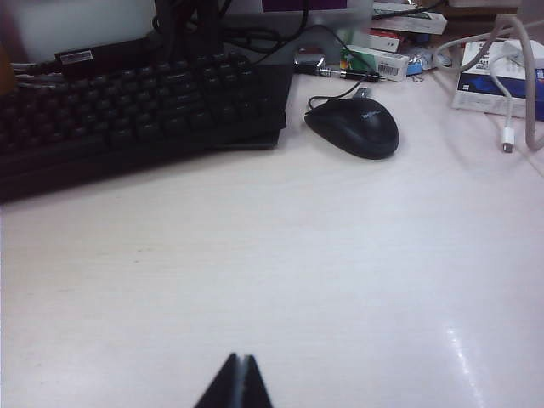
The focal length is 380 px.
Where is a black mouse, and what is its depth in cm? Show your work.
Position in the image: (358, 125)
Opposite edges: (319, 105), (397, 144)
Size in the image = sqrt((397 - 319)^2 + (144 - 105)^2) = 87 px
True size ≈ 9.0 cm
Depth = focal length * true size / size in the image = 380 * 9.0 / 87 = 39.3 cm
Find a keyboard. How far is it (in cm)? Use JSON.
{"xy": [83, 129], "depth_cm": 34.7}
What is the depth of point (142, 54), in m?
0.500
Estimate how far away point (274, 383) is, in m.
0.207
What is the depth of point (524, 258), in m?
0.265
